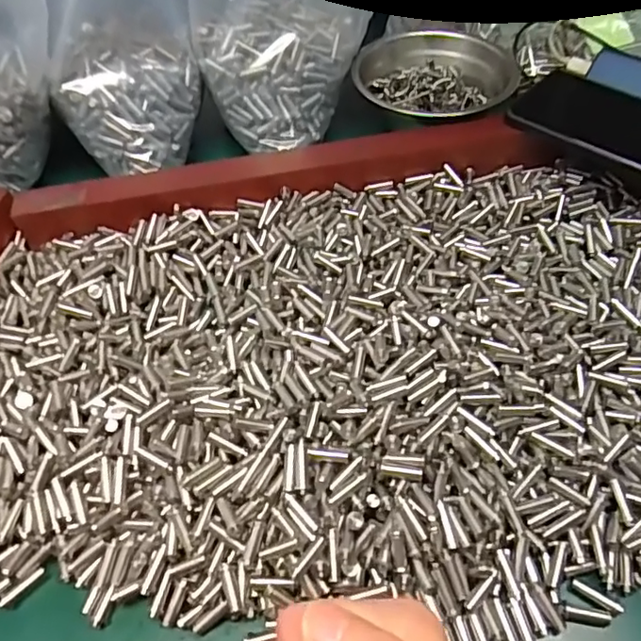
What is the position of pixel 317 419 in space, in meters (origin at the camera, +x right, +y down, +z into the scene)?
(-0.002, 0.049, 0.275)

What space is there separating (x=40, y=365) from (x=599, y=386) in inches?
11.99

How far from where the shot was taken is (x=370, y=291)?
0.336 m

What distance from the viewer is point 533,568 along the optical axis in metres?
0.248

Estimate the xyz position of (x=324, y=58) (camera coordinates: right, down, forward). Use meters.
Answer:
(0.003, -0.191, 0.408)

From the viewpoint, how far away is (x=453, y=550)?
242mm

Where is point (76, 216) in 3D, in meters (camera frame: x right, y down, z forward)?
(-0.166, -0.071, 0.381)

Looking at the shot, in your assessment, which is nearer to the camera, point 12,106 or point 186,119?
point 12,106

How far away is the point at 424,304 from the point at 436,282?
2.7 centimetres

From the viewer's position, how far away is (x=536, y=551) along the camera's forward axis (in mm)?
250

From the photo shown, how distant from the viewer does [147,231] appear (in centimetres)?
37.5

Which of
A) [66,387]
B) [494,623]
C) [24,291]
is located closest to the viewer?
[494,623]

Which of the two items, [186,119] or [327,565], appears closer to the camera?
[327,565]

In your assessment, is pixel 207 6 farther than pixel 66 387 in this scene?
Yes

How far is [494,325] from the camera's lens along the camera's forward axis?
1.018ft

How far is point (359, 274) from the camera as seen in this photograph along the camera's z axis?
1.137 ft

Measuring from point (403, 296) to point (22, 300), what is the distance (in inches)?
9.48

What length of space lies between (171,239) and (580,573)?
11.77 inches

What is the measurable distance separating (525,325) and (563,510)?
0.356 feet

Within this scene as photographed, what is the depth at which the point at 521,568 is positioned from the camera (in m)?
0.247

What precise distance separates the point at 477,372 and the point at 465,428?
0.032 metres

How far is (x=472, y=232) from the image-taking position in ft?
1.248

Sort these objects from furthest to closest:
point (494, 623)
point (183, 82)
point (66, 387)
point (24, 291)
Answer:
1. point (183, 82)
2. point (24, 291)
3. point (66, 387)
4. point (494, 623)
